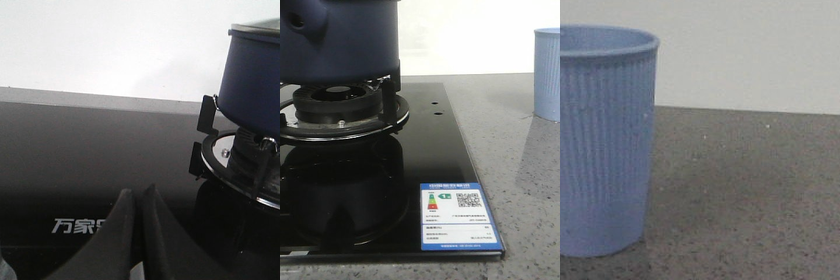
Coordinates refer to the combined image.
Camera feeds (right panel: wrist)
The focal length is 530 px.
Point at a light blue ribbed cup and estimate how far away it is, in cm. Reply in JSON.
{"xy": [579, 137], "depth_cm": 24.3}
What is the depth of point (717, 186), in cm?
37.9
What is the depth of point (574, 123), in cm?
24.0
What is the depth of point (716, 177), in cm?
39.4
